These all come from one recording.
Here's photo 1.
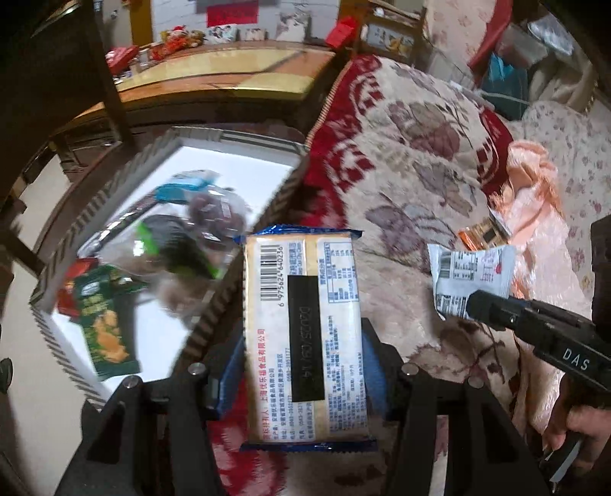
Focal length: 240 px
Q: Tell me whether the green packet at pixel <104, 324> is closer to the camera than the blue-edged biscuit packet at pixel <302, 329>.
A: no
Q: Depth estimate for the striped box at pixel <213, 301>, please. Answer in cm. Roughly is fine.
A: 16
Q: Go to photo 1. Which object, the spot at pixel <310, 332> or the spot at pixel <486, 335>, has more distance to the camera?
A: spot at pixel <486, 335>
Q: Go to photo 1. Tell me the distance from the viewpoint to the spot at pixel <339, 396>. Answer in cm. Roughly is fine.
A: 9
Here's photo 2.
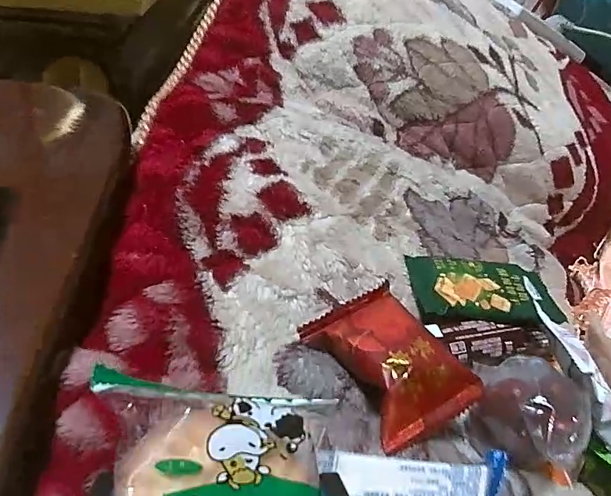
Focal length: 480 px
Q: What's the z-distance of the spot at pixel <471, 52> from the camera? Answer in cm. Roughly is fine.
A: 43
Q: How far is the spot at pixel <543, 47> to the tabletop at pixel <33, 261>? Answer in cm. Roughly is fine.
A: 63
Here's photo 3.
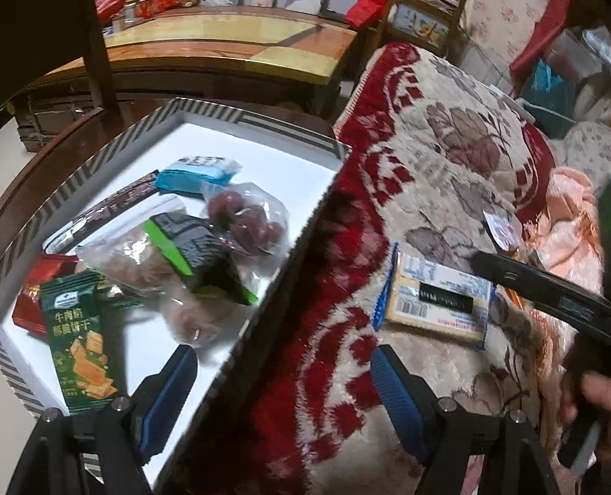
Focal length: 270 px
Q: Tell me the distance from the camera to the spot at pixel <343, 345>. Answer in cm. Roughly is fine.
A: 20
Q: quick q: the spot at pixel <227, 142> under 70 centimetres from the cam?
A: yes
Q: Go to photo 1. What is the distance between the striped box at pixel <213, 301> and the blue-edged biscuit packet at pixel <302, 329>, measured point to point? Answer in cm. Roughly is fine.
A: 8
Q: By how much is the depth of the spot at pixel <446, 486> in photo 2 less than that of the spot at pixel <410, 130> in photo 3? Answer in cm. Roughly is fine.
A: 27
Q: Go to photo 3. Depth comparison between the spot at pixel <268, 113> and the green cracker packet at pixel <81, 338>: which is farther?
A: spot at pixel <268, 113>
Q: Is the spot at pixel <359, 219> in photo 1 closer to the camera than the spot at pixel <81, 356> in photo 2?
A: no
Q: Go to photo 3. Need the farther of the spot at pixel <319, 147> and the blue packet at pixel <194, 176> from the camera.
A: spot at pixel <319, 147>
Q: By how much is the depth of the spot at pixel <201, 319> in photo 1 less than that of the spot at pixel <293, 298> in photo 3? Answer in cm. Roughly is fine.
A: 7
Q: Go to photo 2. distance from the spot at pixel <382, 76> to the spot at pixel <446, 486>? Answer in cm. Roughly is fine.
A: 35
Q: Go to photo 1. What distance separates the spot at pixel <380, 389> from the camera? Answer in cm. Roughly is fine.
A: 7
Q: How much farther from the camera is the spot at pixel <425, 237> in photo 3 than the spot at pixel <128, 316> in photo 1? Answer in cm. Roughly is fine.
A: 10
